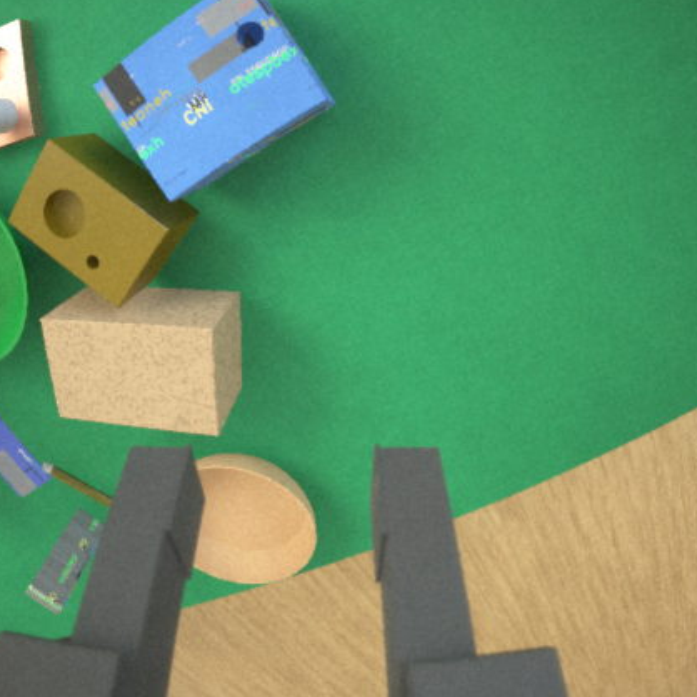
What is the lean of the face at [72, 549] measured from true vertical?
0 deg.
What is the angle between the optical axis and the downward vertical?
24 deg.
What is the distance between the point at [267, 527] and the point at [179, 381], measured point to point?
170mm.
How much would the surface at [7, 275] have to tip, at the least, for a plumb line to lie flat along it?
90 deg.
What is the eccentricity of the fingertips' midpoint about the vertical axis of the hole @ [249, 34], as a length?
119mm.
